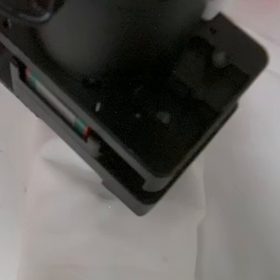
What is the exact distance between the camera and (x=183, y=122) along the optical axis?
12.6cm

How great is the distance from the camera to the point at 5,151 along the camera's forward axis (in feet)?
0.721

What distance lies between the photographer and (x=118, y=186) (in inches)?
5.48

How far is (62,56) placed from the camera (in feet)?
0.402

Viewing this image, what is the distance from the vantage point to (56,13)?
110 millimetres

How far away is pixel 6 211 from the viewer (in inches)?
8.35

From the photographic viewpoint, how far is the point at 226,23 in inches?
5.78

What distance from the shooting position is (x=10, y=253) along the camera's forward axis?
0.682ft
